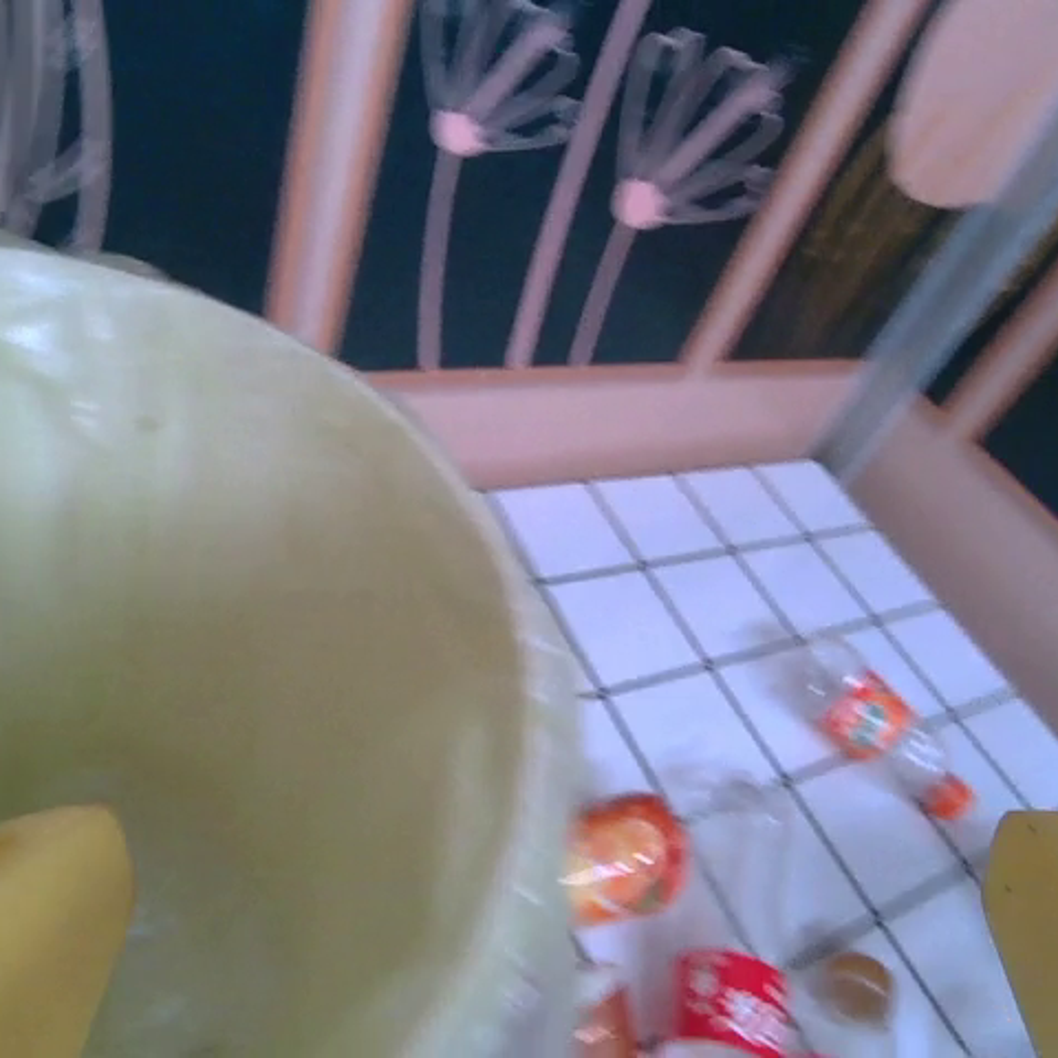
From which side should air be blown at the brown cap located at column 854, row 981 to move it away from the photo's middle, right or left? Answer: Left.
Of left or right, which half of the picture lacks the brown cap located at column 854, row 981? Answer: Left.
